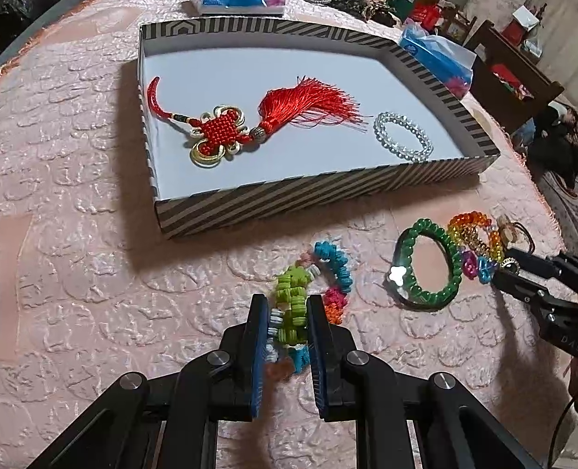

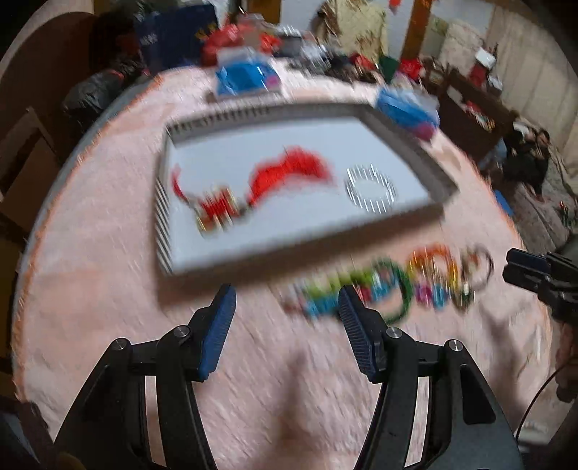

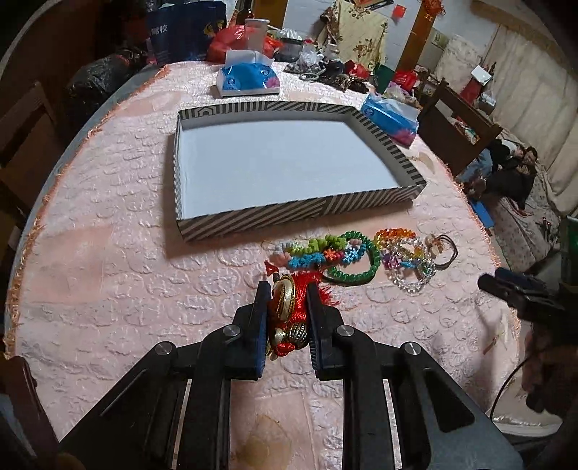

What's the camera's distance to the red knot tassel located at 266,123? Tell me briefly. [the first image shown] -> Maybe 19.0 cm.
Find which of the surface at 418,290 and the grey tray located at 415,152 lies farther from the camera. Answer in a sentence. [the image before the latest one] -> I'd go with the grey tray located at 415,152.
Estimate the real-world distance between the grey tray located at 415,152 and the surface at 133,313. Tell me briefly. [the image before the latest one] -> 38.6 cm or so.
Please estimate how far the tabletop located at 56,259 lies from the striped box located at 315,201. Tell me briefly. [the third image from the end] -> Straight line: 15.8 cm.
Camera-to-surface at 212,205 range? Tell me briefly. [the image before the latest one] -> 20.1 cm or so.
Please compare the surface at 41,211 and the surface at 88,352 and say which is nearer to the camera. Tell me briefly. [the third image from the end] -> The surface at 88,352, by the look of it.
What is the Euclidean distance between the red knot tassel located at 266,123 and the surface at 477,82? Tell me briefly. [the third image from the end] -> ~95.0 cm
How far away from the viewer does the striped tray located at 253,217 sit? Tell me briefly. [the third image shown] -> 20.6 cm, roughly.
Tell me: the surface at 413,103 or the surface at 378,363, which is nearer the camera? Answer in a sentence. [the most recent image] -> The surface at 378,363 is in front.
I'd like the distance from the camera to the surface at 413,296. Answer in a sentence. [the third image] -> I'd estimate 21.5 cm.
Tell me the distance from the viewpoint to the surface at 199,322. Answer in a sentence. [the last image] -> I'd estimate 16.8 cm.
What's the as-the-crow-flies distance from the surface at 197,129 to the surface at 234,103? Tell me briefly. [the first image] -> Looks like 5.2 cm.
